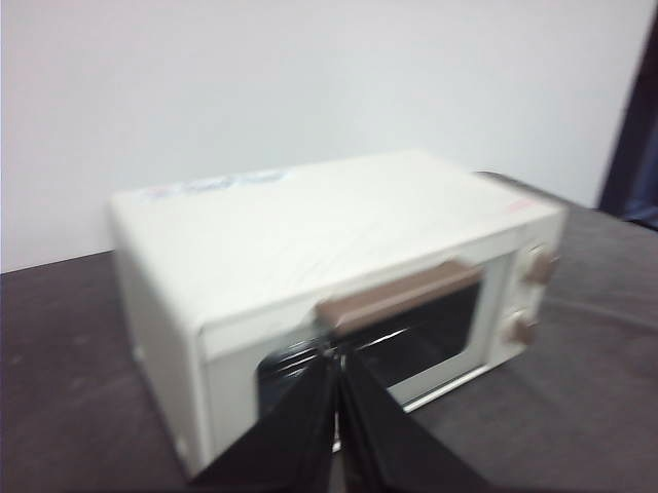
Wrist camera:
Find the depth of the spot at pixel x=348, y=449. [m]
0.096 m from the camera.

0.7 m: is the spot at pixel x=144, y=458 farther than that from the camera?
no

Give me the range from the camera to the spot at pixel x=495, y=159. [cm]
That's 113.8 cm.

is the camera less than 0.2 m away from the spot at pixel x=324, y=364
yes

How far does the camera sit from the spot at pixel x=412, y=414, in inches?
Somewhere near 18.6 in.

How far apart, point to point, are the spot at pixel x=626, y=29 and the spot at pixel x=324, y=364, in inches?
roughly 56.8 in

